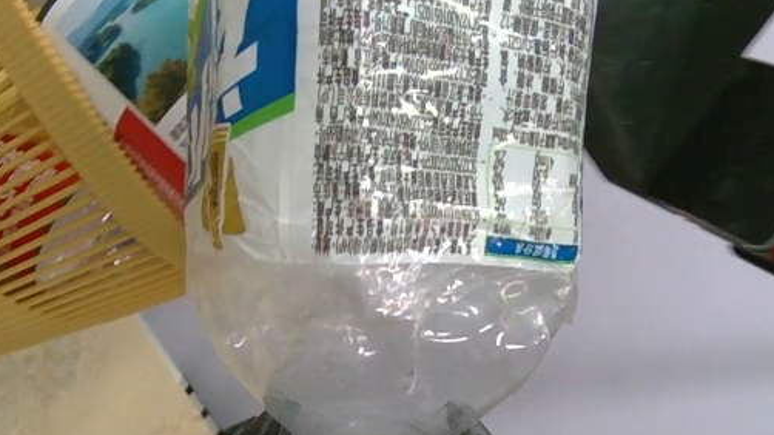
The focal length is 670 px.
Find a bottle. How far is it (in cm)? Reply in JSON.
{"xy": [390, 80], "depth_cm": 8.8}
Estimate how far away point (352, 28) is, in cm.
8.7
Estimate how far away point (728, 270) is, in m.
0.615
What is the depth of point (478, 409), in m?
0.107
